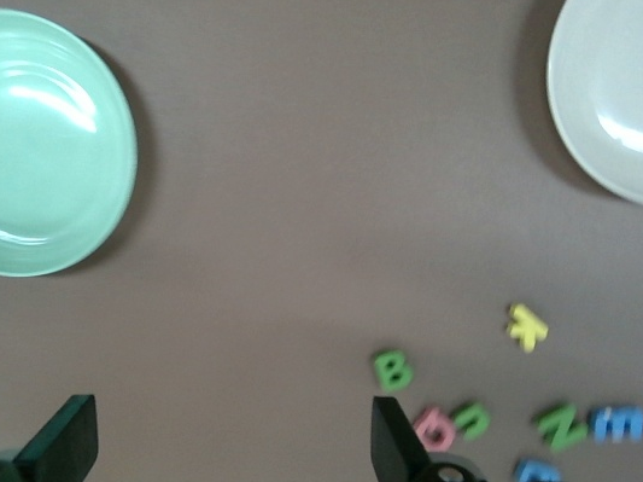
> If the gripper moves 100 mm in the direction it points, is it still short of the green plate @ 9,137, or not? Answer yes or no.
yes
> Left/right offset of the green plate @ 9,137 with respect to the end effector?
195 mm left
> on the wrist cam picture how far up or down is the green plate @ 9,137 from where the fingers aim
131 mm up
